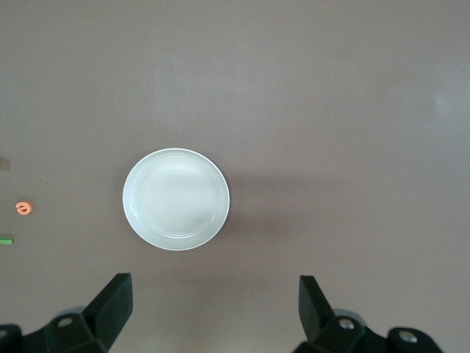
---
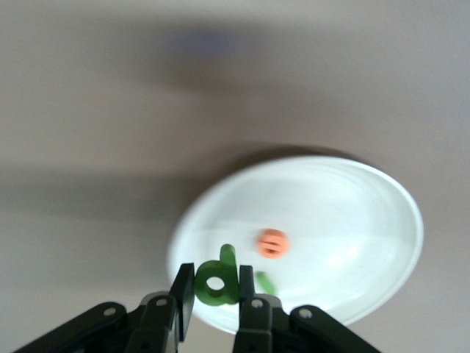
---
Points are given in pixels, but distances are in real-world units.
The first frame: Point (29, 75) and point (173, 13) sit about 27.9 cm from each other.
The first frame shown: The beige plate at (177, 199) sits 54.9 cm from the camera.
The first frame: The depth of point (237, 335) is 60.9 cm.
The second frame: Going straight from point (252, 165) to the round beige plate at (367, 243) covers 12.6 cm.
